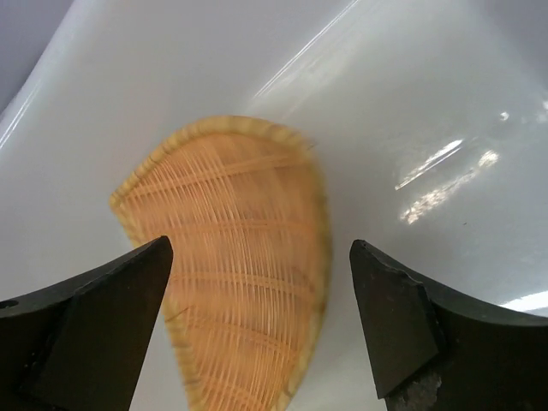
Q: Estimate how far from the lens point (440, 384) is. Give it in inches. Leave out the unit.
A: 2.8
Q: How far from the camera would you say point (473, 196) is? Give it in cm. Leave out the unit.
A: 18.5
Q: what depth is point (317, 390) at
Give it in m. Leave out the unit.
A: 0.234
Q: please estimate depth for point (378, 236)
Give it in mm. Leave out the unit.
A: 212
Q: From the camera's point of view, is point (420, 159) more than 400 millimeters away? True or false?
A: False.
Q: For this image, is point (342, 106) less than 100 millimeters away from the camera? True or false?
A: False.
